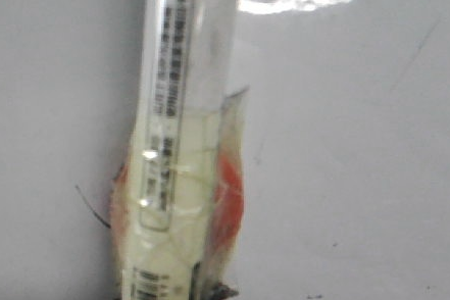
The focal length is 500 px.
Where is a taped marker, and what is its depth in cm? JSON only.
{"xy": [169, 230], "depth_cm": 9.1}
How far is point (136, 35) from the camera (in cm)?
10.5
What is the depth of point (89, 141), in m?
0.112
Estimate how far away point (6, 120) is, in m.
0.110
